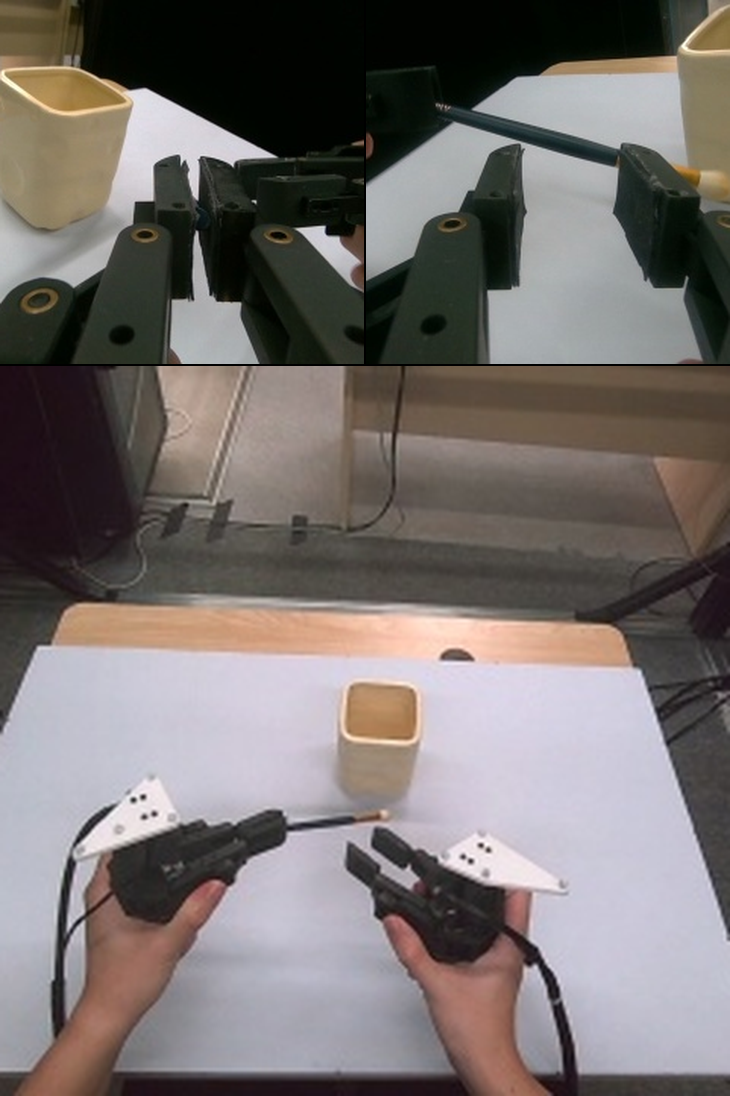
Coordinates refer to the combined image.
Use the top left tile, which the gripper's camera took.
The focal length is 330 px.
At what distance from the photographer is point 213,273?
90 millimetres

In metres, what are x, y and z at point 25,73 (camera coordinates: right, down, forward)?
(-0.125, -0.086, 0.251)

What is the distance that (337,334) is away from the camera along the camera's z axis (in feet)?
0.166

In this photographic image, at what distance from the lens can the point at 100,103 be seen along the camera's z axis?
11.07 inches

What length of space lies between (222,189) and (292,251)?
30 mm

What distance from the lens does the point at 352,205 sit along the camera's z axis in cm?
15.9

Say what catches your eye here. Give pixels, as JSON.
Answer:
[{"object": "blue handle", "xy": [203, 220]}]

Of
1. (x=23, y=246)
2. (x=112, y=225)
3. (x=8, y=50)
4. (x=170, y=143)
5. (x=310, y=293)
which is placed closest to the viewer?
(x=310, y=293)

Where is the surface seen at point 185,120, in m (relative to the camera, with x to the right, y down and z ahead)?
(0.005, -0.105, 0.564)

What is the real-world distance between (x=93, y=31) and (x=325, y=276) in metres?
1.503

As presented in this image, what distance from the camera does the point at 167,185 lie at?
0.099m

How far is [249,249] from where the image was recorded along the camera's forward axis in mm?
79

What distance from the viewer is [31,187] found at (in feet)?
0.789

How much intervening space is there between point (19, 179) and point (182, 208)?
7.88 inches

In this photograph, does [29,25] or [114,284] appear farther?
[29,25]

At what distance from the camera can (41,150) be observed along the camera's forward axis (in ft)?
0.728

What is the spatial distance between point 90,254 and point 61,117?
0.379 ft

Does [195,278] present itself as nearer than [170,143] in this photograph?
Yes
